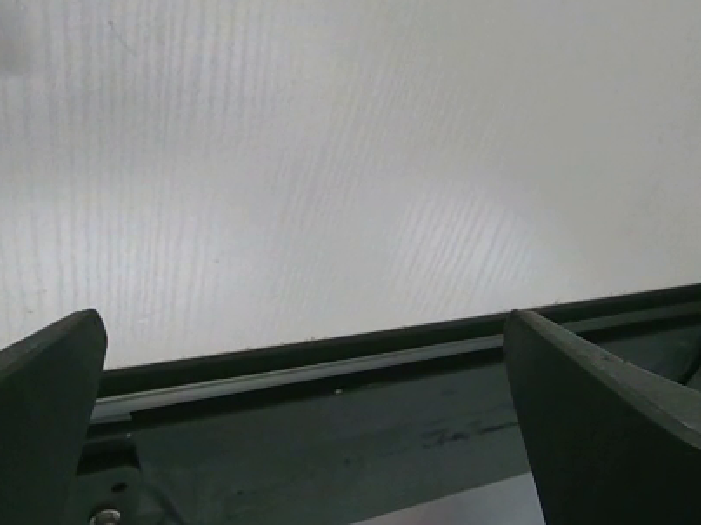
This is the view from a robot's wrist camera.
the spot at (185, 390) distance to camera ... 29.2 cm.
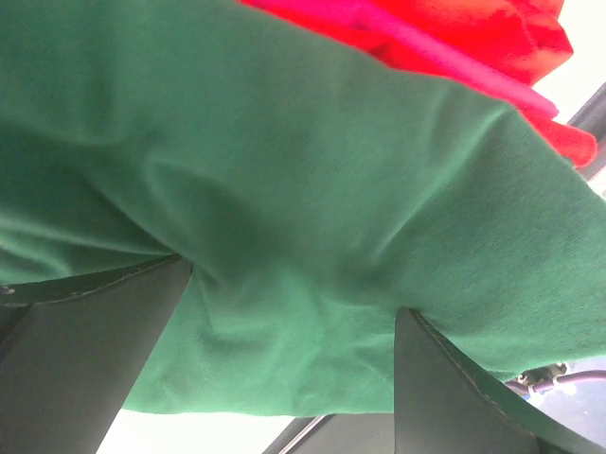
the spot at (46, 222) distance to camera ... 11.3 cm.
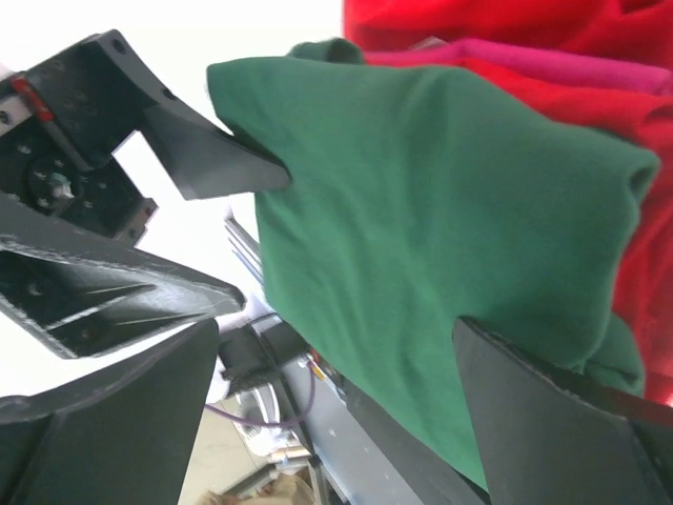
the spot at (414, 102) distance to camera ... 14.2 cm.
